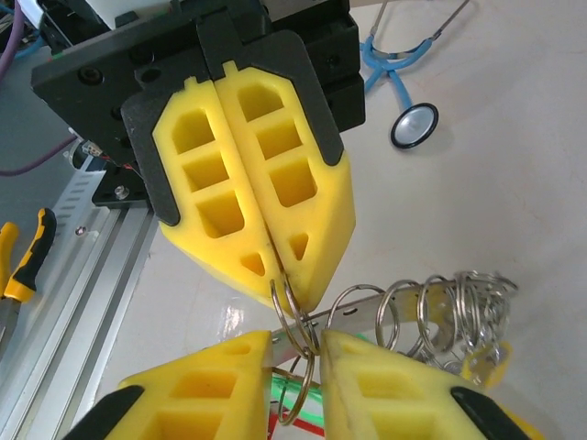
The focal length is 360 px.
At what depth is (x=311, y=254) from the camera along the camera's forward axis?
0.283ft

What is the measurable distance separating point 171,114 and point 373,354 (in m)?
0.08

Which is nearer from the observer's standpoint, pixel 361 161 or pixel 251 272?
pixel 251 272

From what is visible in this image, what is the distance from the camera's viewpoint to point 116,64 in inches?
4.06

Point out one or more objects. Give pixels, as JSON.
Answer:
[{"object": "split ring", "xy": [298, 316]}, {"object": "flat silvery keyring", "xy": [367, 311]}]

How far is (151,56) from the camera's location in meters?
0.10

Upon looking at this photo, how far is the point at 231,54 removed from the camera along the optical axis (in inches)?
3.80

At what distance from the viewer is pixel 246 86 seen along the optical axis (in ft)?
0.31

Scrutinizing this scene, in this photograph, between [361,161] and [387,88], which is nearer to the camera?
[361,161]

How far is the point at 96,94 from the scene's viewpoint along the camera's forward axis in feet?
0.36

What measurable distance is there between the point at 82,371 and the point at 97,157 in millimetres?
234

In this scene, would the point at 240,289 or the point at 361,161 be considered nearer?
the point at 240,289

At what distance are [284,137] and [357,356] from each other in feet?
0.18

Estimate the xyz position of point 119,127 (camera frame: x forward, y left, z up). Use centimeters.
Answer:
(12.0, 5.8, 3.1)

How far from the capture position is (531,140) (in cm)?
30.1

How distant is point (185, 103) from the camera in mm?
95

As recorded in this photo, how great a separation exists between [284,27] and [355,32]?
2.5 centimetres

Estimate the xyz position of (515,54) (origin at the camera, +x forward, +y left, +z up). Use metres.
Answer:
(0.376, -0.235, 0.174)
